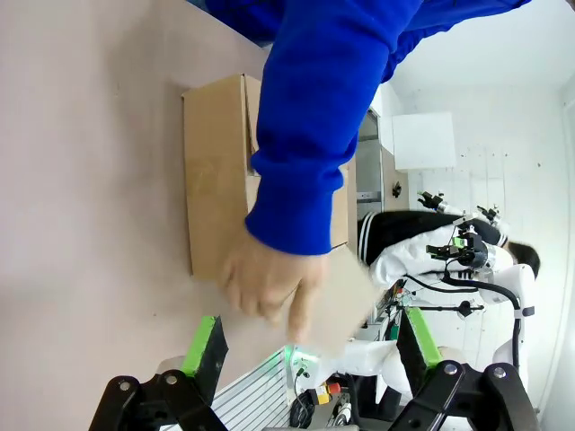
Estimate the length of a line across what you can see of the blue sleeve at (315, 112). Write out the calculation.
Real span: about 9.3 cm
Endpoints: (261, 92), (357, 128)
Span in pixels = sqrt((357 - 261)^2 + (128 - 92)^2) = 103 px
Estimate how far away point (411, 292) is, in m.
2.613
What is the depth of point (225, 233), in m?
0.375
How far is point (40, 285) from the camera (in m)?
0.240
